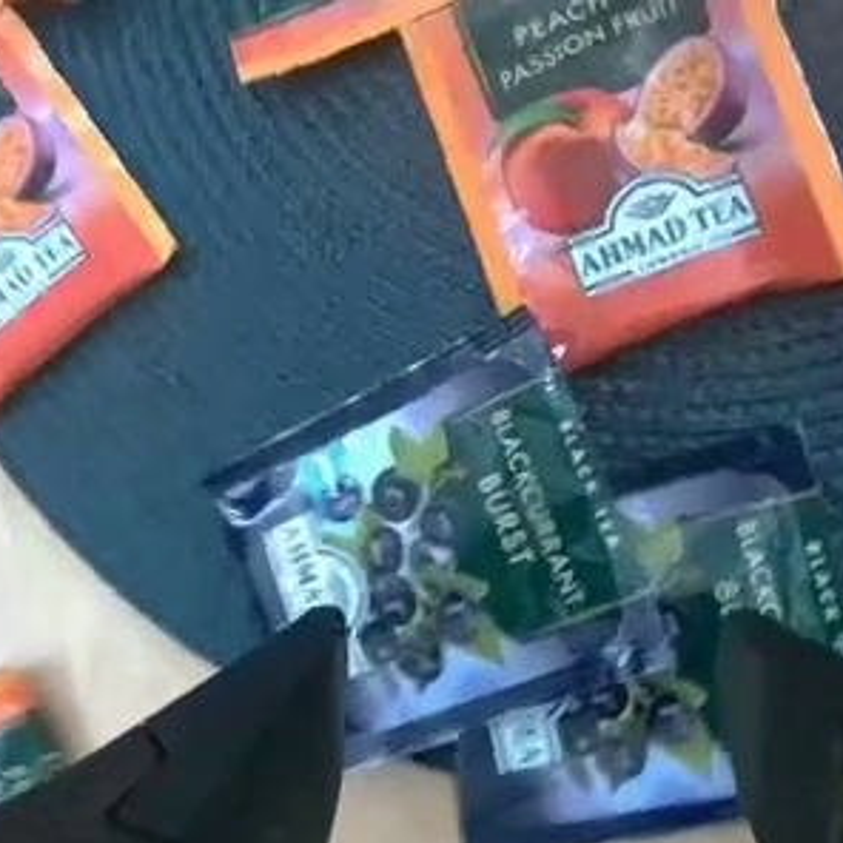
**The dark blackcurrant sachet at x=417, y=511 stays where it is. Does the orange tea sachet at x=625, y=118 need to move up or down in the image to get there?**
Down.

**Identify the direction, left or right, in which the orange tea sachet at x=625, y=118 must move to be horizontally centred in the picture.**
Left.

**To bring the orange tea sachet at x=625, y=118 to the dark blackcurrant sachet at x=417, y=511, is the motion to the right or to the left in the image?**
Left.

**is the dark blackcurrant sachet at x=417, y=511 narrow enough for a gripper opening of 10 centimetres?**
Yes.

